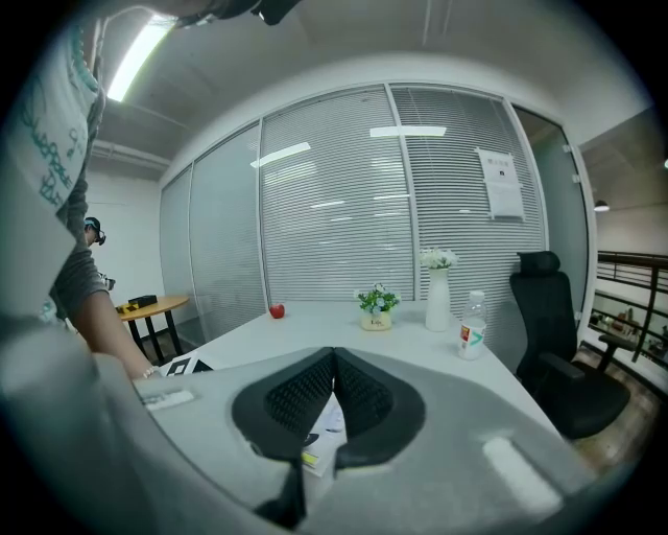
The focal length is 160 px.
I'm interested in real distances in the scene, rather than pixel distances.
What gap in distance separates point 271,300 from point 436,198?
4.640 feet

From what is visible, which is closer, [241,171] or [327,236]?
[327,236]

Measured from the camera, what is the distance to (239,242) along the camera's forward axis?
125.6 centimetres

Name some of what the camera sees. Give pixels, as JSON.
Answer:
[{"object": "book", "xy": [327, 428]}]

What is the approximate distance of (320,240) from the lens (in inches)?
42.27

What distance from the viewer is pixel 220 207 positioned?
1286 millimetres

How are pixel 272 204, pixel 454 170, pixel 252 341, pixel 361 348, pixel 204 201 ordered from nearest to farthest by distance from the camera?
1. pixel 361 348
2. pixel 252 341
3. pixel 454 170
4. pixel 272 204
5. pixel 204 201

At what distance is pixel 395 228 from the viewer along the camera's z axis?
94.5 cm

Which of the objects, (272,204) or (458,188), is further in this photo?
(272,204)

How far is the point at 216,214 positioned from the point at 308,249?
1.089 m

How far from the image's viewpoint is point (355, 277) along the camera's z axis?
3.413ft

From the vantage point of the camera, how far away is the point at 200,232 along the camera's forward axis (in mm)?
1393

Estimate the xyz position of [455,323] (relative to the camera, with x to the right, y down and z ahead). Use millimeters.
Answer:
(511, 226, 554)

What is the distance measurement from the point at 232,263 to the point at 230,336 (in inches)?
36.31

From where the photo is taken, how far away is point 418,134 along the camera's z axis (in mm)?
819

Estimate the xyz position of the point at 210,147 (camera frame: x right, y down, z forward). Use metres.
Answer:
(-1.440, -1.413, 1.260)

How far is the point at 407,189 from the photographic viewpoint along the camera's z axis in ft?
2.905

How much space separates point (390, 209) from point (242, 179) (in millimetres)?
1296
